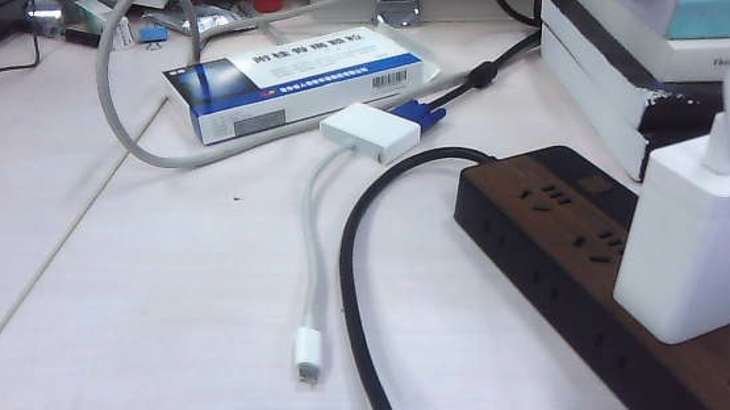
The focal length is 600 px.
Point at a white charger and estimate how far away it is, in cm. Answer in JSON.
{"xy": [684, 251], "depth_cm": 20.3}
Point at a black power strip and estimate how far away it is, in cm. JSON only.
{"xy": [566, 247], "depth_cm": 27.1}
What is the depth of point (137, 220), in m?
0.35
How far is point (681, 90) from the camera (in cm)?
35.2
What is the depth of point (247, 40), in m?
0.58
